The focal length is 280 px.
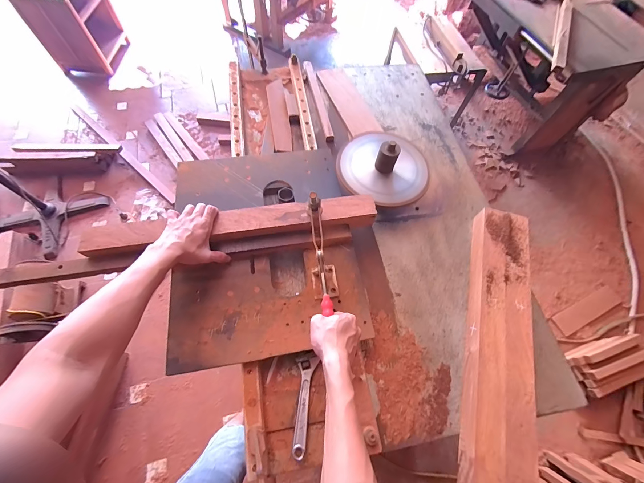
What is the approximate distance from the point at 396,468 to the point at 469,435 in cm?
90.2

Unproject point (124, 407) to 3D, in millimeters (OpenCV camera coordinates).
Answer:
(-826, 691, 1167)

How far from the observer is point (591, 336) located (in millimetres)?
1410

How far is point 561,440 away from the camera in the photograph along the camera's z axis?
124.7 centimetres

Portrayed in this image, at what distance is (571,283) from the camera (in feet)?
5.055

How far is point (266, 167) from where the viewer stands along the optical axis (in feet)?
2.400

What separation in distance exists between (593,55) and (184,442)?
2305 mm

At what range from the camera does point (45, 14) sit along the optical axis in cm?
171.2

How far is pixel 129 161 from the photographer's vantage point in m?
1.793

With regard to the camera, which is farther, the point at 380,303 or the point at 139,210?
the point at 139,210

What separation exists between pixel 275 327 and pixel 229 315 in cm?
9.5

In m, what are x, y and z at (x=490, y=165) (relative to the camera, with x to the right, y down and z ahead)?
(1.117, -0.504, 1.863)

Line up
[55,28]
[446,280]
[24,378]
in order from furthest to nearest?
[55,28], [446,280], [24,378]

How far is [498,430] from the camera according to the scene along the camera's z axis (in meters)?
0.504

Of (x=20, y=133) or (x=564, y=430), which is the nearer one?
(x=564, y=430)

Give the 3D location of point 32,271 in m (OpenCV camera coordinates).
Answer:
(-0.560, 0.059, 0.541)

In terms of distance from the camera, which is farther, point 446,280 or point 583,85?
point 583,85

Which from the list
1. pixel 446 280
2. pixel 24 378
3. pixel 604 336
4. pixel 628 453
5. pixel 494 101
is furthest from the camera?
pixel 494 101

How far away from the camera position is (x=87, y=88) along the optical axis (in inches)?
82.16

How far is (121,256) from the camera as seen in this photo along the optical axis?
1.856 feet

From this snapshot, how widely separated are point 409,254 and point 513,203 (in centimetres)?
143.7

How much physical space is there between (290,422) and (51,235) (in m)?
1.709

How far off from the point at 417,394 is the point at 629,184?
7.484ft
